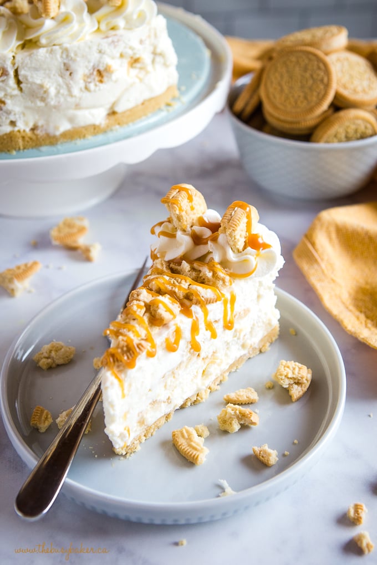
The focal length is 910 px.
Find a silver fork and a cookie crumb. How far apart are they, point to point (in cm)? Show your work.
Silver fork: pixel (60, 449), depth: about 39.2 cm
Cookie crumb: pixel (54, 355), depth: about 44.7 cm
Difference in the image plane: about 3.8 cm
Depth difference = 44.7 - 39.2 = 5.5 cm
Total distance = sqrt(difference in the image plane^2 + depth difference^2) = sqrt(3.8^2 + 5.5^2) = 6.7 cm
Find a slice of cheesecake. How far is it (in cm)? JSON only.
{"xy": [190, 315], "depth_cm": 41.3}
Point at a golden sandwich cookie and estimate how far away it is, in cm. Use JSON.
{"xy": [297, 84], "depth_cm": 55.3}
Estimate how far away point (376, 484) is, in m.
0.408
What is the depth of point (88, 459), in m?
0.404
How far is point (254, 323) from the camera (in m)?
0.452
